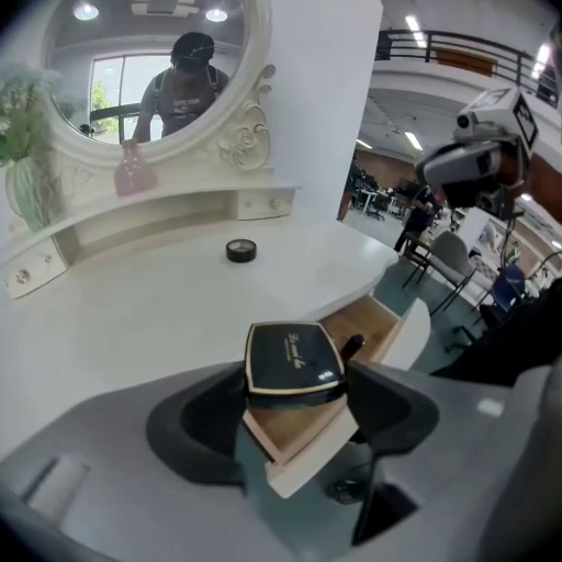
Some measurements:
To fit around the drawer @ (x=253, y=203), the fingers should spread 6.9 cm.
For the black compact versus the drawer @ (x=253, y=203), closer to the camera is the black compact.
